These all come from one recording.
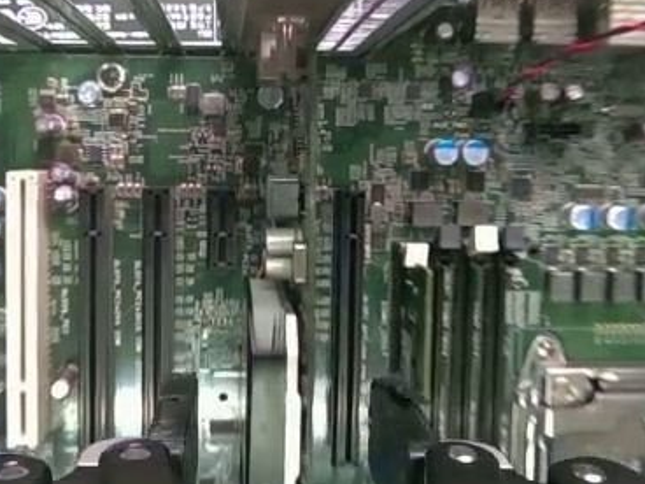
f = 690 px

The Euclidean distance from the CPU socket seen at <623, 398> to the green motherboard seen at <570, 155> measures 3 in.
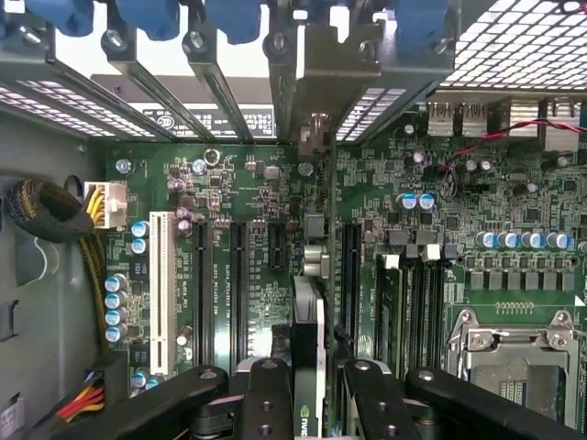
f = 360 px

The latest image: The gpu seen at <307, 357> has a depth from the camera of 5 in.
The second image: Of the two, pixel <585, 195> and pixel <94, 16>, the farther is pixel <585, 195>.
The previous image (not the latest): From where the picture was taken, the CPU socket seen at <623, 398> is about 10 in away.
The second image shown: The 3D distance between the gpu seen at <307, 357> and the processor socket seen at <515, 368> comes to 6 in.
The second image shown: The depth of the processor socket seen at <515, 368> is 8 in.
